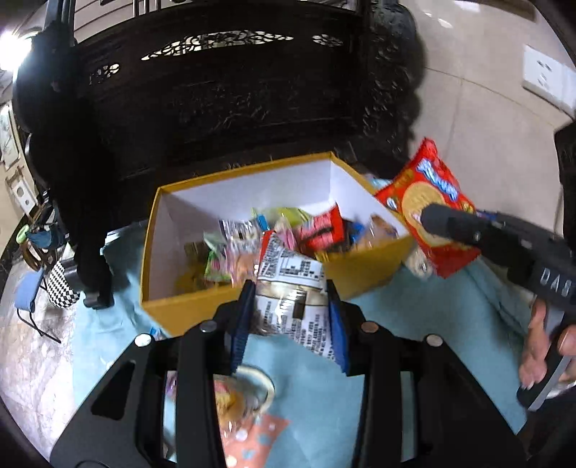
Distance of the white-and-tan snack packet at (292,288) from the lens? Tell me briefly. 9.4 cm, roughly.
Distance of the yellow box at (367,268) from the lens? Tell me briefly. 25.1 cm, roughly.
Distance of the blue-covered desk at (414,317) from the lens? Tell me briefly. 27.5 cm, roughly.
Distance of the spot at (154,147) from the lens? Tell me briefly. 34.5 cm, roughly.
